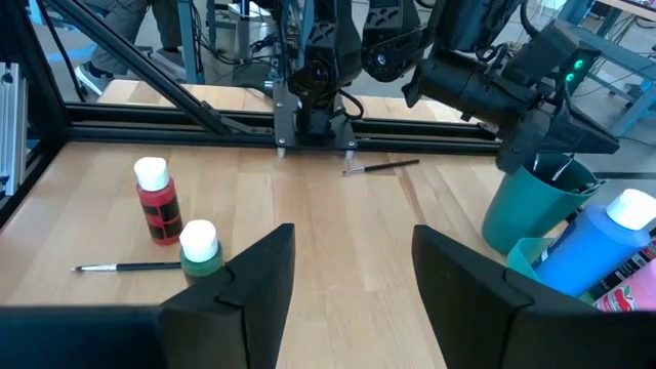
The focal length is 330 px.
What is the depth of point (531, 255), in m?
0.35
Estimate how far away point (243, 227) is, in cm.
39.4
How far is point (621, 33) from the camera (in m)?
2.99
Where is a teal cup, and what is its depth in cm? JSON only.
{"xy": [534, 201], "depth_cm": 35.3}
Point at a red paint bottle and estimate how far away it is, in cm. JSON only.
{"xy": [156, 186], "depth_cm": 30.9}
